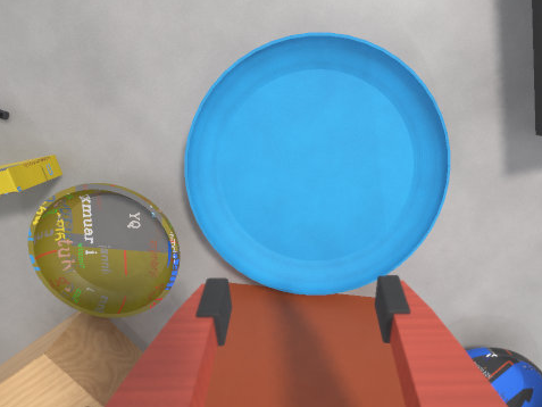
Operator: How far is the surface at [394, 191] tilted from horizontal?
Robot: 0 degrees
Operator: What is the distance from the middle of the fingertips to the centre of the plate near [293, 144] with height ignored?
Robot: 1 in
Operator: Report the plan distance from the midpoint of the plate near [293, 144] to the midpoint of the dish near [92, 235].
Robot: 5 in
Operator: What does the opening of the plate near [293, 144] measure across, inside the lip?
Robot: 6 in
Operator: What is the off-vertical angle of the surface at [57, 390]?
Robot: 90 degrees
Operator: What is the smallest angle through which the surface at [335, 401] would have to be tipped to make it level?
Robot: 90 degrees
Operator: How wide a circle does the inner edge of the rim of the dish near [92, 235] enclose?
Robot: 3 in
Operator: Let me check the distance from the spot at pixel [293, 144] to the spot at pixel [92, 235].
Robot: 5 in
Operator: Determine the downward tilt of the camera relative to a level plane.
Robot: 73 degrees
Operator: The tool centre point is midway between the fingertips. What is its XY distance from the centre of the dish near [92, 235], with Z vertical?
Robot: 5 in
